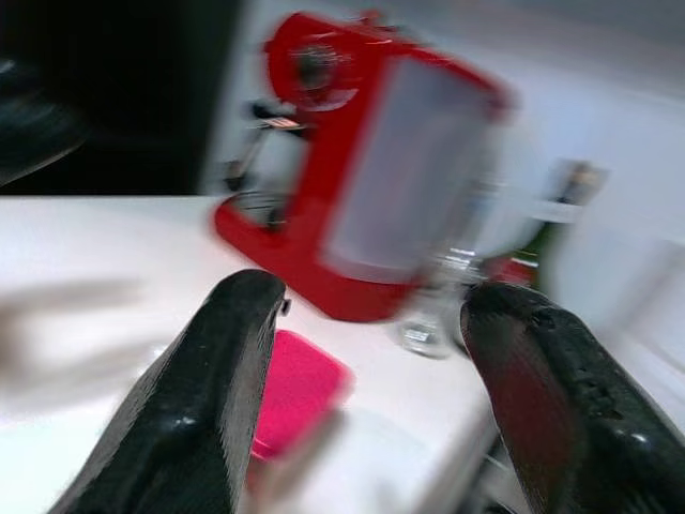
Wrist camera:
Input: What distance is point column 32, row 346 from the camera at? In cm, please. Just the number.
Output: 26.7
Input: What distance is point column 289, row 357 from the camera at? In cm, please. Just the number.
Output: 26.5
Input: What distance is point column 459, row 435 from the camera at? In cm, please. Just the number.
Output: 35.2
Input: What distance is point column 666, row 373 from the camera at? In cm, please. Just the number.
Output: 29.7
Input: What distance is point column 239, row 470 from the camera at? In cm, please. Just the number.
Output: 6.9
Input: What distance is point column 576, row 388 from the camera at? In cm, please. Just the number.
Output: 6.1
